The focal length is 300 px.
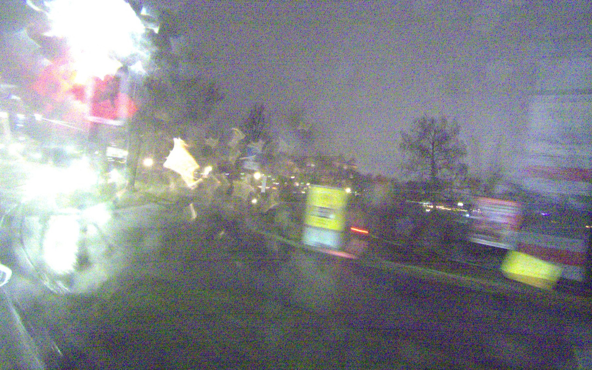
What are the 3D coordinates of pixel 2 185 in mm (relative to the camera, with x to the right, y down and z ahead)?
(-12090, -301, 12497)

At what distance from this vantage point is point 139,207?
11248 millimetres

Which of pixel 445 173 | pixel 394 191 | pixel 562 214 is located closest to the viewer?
pixel 562 214

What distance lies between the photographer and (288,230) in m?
9.93

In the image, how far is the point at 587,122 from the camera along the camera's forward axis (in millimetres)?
2271

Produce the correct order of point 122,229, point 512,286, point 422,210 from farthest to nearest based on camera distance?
point 422,210 > point 122,229 > point 512,286

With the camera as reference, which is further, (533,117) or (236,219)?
(236,219)

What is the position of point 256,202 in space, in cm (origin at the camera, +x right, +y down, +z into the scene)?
(-260, 57, 1950)

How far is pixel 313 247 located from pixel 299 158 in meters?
64.8

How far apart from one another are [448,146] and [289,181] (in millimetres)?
43082

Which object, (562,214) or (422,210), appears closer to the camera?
(562,214)

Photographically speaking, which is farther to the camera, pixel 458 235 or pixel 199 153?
pixel 199 153

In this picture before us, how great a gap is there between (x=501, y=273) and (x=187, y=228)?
8.61 metres

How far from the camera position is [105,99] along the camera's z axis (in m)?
5.54

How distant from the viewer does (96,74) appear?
5.41 metres

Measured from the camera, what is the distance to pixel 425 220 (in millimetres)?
9295

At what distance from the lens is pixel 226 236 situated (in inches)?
305

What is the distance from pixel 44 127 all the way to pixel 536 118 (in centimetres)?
4926

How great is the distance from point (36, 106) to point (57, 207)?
40.1 meters

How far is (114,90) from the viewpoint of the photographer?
559 cm

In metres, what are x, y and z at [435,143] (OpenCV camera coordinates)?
(14.89, -5.13, 32.88)

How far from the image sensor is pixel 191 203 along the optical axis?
14.6 m

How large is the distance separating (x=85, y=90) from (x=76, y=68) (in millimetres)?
452
